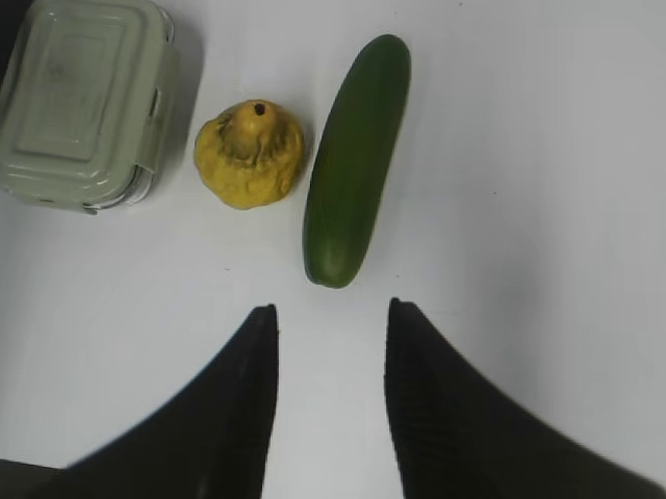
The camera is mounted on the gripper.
Operator: If the image were flipped only top to bottom, which side of the cucumber would the pear be on, right or left?
A: right
B: left
Robot: B
Operator: Does nudging the pear on its left side, as the camera sees it, move it farther or closer, relative to the cucumber?
A: farther
B: closer
Robot: B
